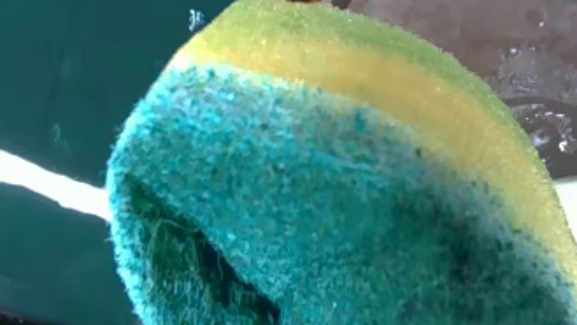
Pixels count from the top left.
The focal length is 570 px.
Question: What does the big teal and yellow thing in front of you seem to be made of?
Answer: Fuzzy fabric

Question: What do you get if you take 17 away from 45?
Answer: 28

Question: Distance between the spot at pixel (544, 153) and the spot at (21, 48) please
I need it in millimeters. A rough figure will do.
Answer: 247

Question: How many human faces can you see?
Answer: None

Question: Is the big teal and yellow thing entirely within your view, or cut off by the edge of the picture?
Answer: Cut off by the edge

